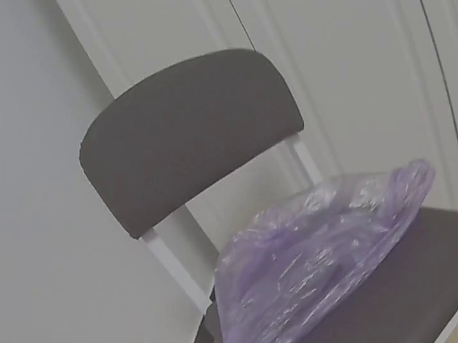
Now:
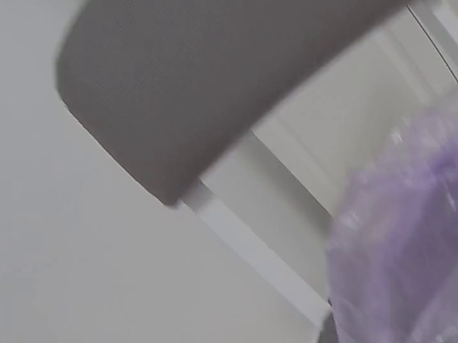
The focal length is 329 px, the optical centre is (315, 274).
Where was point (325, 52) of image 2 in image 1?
[229, 169]
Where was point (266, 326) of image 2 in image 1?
[156, 325]
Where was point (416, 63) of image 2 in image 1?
[289, 154]
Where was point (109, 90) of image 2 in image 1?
[116, 172]
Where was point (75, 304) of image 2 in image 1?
[22, 289]
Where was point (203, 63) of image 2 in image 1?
[167, 168]
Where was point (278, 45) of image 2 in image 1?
[205, 164]
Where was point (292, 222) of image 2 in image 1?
[183, 246]
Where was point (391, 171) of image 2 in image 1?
[249, 239]
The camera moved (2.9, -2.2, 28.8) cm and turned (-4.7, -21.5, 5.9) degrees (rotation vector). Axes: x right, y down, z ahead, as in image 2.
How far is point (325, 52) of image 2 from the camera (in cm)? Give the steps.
In image 1: (229, 169)
Lens distortion: too large to triangulate
Depth by eye ≈ 26.0 cm
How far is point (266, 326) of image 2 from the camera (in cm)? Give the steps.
In image 1: (156, 325)
Lens distortion: too large to triangulate
Depth by eye ≈ 80.4 cm
